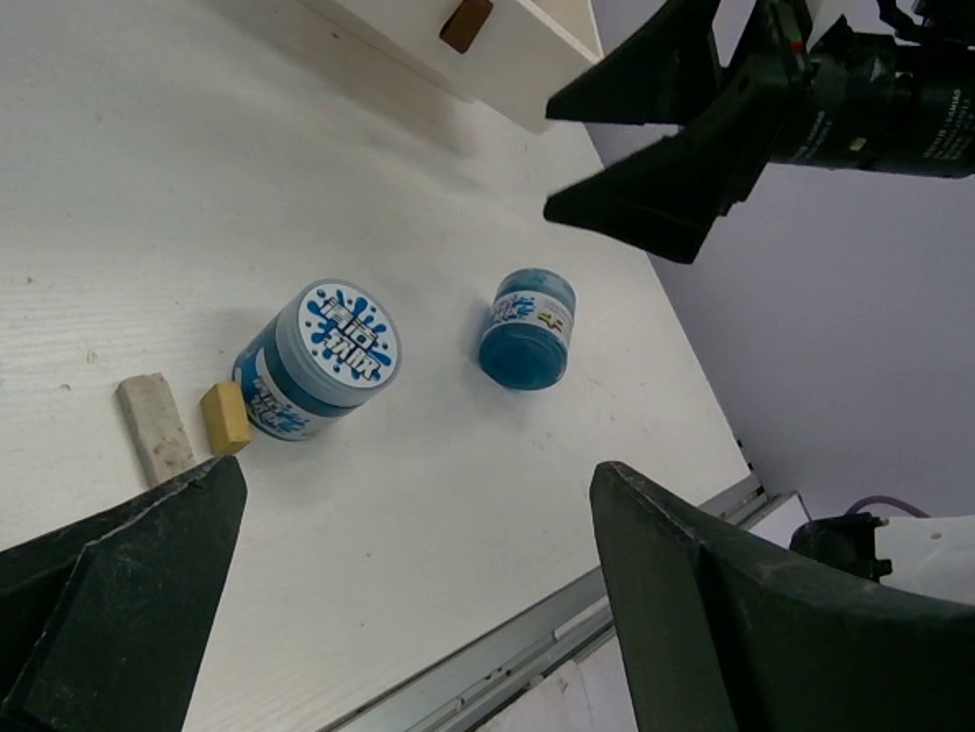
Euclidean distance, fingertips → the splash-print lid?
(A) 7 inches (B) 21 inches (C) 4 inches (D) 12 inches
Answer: A
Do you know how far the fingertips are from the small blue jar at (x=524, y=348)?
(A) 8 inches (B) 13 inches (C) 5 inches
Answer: B
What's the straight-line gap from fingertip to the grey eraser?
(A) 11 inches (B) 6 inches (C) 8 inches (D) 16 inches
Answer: C
